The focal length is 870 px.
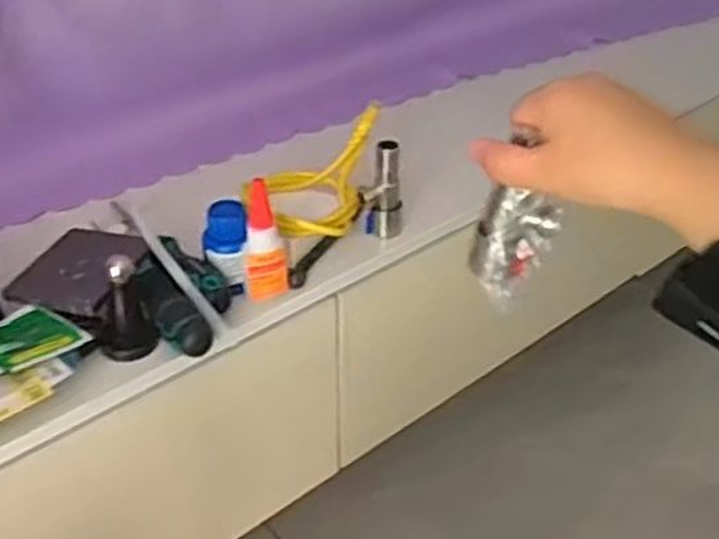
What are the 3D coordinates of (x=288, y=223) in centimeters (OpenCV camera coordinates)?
(-5.7, -3.7, 70.1)

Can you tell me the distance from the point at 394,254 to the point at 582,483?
20.74 inches

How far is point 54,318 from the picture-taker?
0.632 m

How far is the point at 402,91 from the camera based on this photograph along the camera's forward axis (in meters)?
1.007

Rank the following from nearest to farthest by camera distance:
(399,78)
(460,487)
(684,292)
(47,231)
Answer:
(684,292), (47,231), (399,78), (460,487)

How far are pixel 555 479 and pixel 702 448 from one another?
0.593 feet

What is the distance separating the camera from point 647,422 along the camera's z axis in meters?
1.054

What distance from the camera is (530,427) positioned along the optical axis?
1.101 metres

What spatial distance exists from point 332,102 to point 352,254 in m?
0.260

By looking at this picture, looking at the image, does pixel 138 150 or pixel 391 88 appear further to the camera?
pixel 391 88

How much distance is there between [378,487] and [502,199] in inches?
26.71

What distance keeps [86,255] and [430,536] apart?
575 millimetres

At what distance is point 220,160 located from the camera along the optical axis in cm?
88.2

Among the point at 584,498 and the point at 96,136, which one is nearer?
the point at 96,136

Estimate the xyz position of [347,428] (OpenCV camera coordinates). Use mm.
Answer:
(-11, 150, 823)

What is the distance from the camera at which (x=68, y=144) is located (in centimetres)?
76.8

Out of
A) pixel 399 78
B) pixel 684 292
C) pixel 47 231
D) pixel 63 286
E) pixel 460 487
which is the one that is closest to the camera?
pixel 684 292

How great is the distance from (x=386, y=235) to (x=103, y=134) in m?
0.269

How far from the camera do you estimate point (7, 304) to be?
0.674 metres

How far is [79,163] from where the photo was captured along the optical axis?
0.782 metres

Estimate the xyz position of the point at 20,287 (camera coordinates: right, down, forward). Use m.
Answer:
(-0.257, 0.014, 0.665)

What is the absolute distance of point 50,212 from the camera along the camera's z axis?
2.584 ft

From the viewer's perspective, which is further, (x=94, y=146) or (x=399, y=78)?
(x=399, y=78)
